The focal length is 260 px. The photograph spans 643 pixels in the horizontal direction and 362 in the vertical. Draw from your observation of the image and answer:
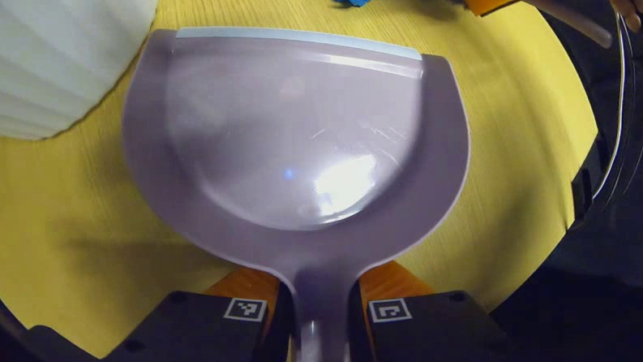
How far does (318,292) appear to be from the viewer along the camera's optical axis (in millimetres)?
113

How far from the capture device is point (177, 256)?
163 mm

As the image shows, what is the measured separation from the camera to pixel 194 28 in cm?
13.7

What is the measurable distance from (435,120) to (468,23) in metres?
0.206

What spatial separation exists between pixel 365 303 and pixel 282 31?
0.182 m

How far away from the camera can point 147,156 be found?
123 millimetres

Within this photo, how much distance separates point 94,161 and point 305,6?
0.239 metres

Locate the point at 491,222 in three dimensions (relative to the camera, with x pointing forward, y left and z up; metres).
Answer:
(0.216, -0.169, -0.052)

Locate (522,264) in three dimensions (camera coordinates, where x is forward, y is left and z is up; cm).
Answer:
(23.2, -24.5, -12.5)

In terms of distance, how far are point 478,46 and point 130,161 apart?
349 mm

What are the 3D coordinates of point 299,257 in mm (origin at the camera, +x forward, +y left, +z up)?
(127, 11, -45)

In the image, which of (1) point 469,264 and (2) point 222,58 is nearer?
(2) point 222,58

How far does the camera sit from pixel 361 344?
0.231ft

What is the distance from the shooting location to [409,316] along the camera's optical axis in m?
0.072

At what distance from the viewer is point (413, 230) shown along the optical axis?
0.435ft

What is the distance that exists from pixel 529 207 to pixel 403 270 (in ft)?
0.781

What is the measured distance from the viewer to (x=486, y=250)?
215 mm

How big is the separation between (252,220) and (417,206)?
9.8 cm

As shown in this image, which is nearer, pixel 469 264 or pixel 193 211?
pixel 193 211

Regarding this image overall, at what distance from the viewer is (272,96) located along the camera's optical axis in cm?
15.6
